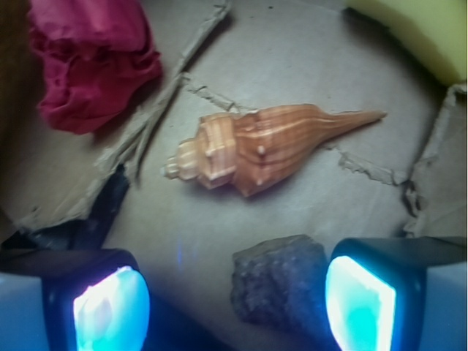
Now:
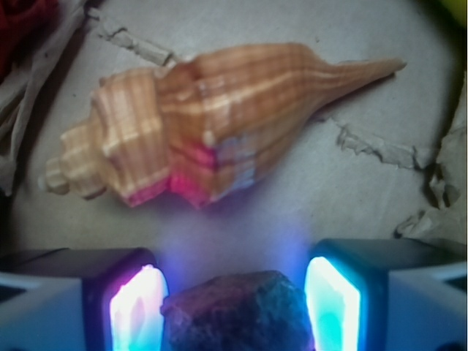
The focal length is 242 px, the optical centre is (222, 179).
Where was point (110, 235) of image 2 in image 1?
[186, 214]
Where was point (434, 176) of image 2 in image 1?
[408, 189]
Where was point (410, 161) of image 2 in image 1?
[389, 179]
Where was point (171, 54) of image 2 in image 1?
[233, 103]
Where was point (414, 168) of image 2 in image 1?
[392, 184]
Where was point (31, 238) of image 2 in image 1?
[133, 213]
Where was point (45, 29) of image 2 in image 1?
[156, 84]
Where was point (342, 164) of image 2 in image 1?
[341, 178]
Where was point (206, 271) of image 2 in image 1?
[247, 242]
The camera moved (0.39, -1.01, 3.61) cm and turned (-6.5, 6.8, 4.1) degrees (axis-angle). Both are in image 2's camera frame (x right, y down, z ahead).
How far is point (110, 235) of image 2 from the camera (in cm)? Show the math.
Same point in image 1: (186, 214)
Lens distortion: small
Corrected for the turn = (186, 214) rotated by (6.5, -6.8, -4.1) degrees = (158, 190)
Parallax in x = 158 − 110 = 48 px
Pixels from centre = 158 − 222 = -64 px
Depth = (focal length × move right − pixels from centre × move ahead) / parallax = (242 × 0.39 − (-64) × 3.61) / 48 = (94.38 − (-231.04)) / 48 = 325.42 / 48 = 6.8 cm
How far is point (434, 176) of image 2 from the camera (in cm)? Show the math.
Same point in image 1: (408, 189)
Lens distortion: too large to triangulate
Depth ≈ 6.0 cm
